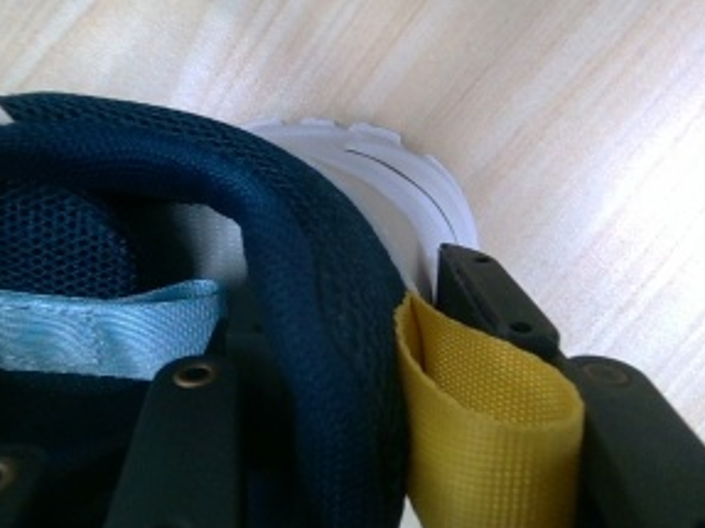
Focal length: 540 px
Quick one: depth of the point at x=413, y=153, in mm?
Approximately 156 mm.
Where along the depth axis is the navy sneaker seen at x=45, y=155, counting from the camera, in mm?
It's roughly 73 mm from the lens.
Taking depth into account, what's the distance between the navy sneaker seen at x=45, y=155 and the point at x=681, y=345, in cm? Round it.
Just about 18 cm.
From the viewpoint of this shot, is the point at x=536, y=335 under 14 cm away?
yes
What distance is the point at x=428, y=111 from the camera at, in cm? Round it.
The point at x=428, y=111 sits about 16 cm away.
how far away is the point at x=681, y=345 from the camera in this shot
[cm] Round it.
About 18 cm.
